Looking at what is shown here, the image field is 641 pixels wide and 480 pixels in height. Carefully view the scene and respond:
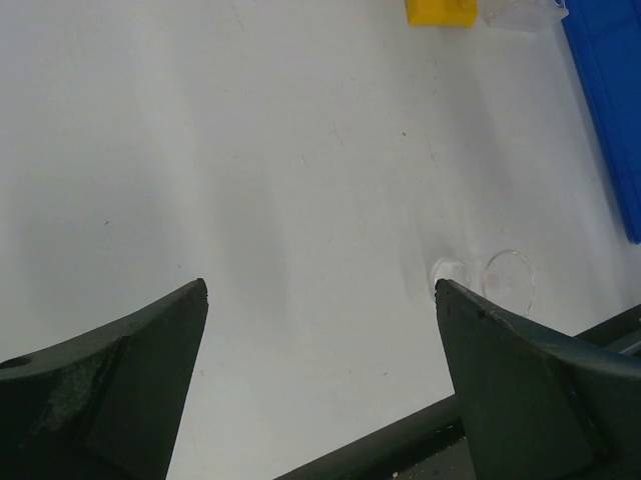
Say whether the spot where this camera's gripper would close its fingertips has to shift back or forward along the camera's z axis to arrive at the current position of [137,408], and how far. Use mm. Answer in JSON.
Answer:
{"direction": "back", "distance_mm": 53}

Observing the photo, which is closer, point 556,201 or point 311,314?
point 311,314

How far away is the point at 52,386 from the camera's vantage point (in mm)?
67

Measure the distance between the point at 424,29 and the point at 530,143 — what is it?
6.61 inches

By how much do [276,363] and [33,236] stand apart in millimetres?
185

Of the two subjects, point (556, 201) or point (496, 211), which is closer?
point (496, 211)

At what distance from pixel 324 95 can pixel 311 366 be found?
22.5 cm

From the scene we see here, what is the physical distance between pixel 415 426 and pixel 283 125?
28.5 cm

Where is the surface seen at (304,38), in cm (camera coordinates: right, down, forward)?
(-1.6, -17.3, 32.8)

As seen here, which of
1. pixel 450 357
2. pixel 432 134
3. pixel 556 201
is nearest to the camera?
pixel 450 357

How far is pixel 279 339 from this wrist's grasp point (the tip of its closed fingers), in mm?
167

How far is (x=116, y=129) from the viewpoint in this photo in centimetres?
26.9

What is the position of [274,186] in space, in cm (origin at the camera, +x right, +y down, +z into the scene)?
(-3.9, -4.5, 31.0)

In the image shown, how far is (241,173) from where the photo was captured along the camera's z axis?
0.300m

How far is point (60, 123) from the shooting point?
256 millimetres

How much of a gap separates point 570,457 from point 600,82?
20.25 inches

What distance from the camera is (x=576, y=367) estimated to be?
65 mm

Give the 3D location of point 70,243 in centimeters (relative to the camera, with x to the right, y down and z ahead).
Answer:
(-16.6, 0.0, 25.4)

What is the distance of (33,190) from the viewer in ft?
0.812

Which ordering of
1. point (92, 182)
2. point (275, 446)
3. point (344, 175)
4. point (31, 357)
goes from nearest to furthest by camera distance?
point (31, 357)
point (92, 182)
point (275, 446)
point (344, 175)

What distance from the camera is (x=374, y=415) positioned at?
0.331 metres

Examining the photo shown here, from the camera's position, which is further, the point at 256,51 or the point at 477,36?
the point at 477,36

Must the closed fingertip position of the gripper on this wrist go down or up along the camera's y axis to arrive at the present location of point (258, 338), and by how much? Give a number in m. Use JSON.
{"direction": "down", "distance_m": 0.055}

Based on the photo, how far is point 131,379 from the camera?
0.094m

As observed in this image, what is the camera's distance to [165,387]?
112mm

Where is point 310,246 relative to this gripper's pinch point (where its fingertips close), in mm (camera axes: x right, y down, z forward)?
(-9, -15, 169)
